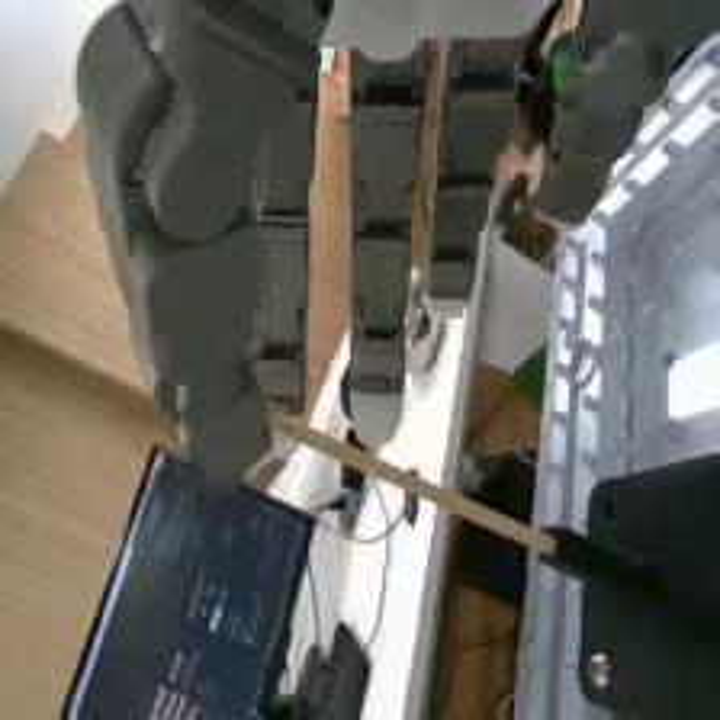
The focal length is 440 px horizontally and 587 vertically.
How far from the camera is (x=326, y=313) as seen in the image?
2.728 m

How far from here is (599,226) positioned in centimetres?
28.7

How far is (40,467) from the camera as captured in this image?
2194 millimetres

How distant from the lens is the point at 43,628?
2.046 metres

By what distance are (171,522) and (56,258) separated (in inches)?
84.95

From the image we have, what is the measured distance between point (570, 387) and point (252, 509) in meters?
0.684

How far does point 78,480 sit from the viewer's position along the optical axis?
2.231 meters

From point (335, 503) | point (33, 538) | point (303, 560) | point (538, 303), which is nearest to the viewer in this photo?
point (538, 303)

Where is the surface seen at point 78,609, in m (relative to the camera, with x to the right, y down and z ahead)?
(-1.377, 0.912, 2.103)

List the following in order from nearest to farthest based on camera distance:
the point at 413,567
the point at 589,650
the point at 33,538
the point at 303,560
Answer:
the point at 589,650, the point at 413,567, the point at 303,560, the point at 33,538

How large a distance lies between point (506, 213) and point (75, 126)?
261.2cm

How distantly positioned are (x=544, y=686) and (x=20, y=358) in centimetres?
279.3

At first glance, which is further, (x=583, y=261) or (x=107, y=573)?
(x=107, y=573)

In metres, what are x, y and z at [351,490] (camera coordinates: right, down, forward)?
(-0.026, 0.202, 0.895)

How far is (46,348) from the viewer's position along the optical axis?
89.63 inches

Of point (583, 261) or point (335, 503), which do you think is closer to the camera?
point (583, 261)

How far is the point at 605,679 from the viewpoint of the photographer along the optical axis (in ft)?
0.556

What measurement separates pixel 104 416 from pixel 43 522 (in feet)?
1.513

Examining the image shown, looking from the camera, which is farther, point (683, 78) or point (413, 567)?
point (413, 567)

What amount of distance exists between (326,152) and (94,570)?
242.7 centimetres

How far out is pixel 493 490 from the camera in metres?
0.904

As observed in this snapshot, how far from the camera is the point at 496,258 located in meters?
0.693

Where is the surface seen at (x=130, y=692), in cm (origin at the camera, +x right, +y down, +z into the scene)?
(-39.6, 42.6, 73.7)
